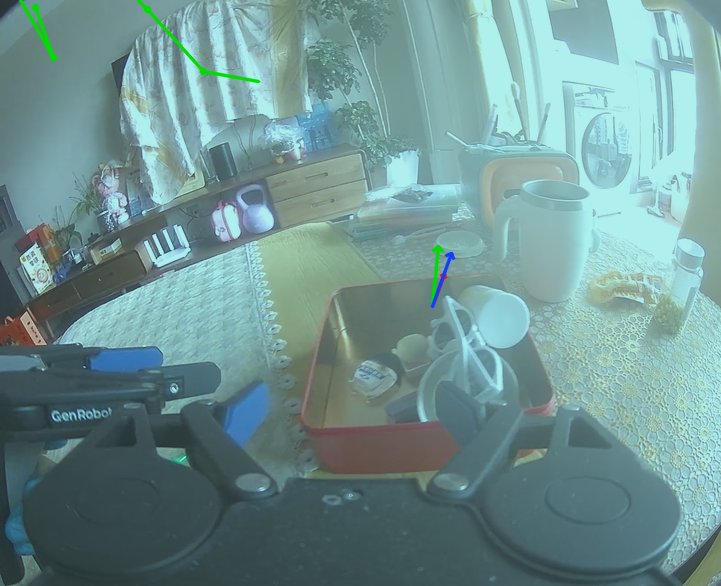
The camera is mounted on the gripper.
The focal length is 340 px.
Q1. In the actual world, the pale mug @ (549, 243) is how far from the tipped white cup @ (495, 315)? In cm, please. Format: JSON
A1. {"result_cm": 14.9}

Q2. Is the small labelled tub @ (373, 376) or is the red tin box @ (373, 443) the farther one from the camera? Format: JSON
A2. {"result": "small labelled tub"}

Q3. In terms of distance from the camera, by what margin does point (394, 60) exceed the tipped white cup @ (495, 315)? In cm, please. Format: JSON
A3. {"result_cm": 122.1}

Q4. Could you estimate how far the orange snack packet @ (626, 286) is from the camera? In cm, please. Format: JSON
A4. {"result_cm": 32.2}

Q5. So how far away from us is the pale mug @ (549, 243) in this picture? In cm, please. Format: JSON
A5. {"result_cm": 32.0}

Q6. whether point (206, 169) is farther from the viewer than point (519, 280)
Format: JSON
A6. {"result": true}

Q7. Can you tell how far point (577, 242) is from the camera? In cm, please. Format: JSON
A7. {"result_cm": 30.3}

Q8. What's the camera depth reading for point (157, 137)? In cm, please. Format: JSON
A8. {"result_cm": 148.7}

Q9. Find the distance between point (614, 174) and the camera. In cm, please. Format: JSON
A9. {"result_cm": 150.4}

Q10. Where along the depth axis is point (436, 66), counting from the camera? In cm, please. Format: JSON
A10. {"result_cm": 133.2}

